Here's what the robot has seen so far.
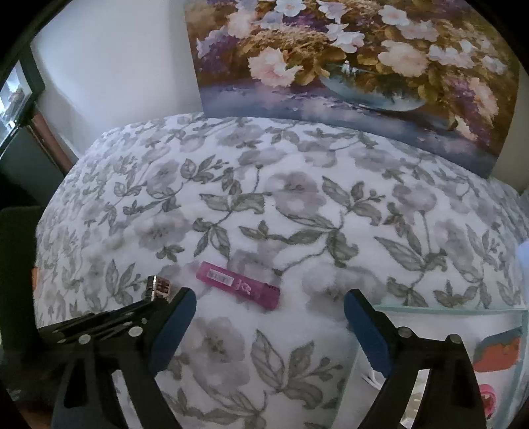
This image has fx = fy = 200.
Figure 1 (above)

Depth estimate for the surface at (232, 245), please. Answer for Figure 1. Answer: About 205mm.
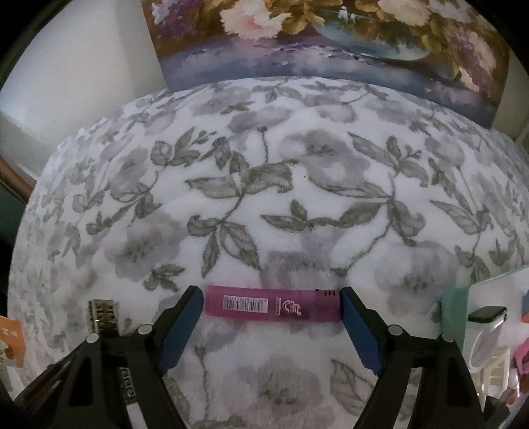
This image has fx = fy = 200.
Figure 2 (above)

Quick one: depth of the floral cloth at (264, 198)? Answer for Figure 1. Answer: About 229mm.
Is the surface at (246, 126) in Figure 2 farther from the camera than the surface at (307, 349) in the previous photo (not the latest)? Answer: Yes.
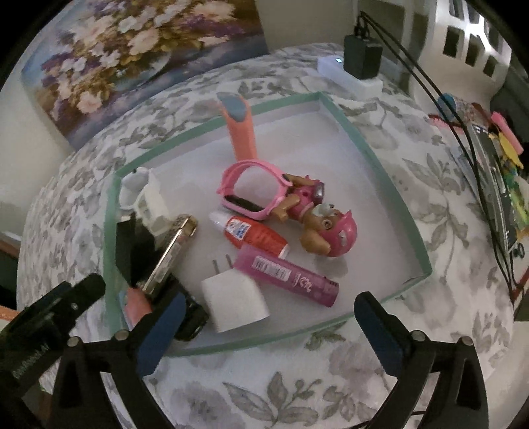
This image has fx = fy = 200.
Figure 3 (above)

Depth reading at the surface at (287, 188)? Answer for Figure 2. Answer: About 146mm.
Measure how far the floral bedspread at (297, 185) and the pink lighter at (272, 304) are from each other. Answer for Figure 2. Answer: About 86mm.
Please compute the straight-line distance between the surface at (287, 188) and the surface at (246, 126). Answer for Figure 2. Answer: About 87mm.
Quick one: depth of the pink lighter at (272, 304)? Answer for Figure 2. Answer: About 109mm.
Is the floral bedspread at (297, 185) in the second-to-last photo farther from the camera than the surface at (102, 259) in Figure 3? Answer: No.
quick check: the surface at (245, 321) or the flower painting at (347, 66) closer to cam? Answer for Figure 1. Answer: The surface at (245, 321).
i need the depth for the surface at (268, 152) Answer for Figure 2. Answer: About 163mm.
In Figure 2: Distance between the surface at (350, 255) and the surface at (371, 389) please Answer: About 94mm.
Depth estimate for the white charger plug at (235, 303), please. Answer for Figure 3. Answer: About 136mm.
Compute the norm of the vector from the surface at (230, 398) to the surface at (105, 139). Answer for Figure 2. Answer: About 379mm.
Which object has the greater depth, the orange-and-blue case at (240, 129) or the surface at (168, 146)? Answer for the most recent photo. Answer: The surface at (168, 146).
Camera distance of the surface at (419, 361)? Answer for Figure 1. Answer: About 48mm.
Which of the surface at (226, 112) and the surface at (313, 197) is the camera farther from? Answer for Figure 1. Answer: The surface at (226, 112).
